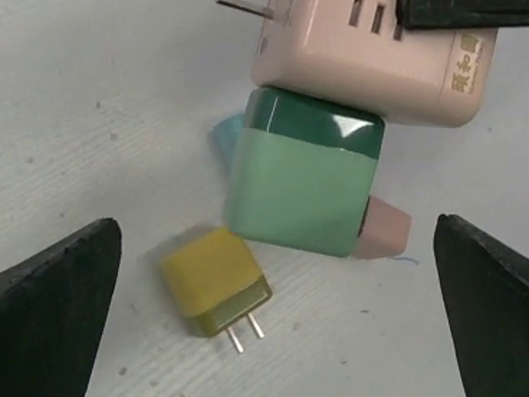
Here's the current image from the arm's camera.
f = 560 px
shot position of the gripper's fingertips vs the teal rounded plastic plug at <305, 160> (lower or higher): lower
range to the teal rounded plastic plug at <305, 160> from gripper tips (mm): 22
